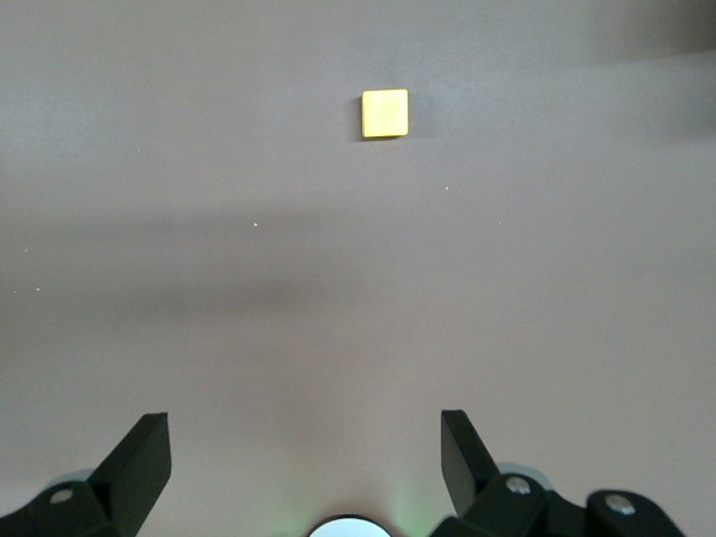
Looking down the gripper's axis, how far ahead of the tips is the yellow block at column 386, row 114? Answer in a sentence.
Along where the gripper points, the separation between its tips and the yellow block at column 386, row 114 is 38.0cm.
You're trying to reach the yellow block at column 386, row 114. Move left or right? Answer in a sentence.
To line up with the yellow block at column 386, row 114, the gripper must shift right.
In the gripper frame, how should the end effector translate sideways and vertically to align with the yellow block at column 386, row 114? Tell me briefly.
Shift 7.1cm right and 17.2cm up.
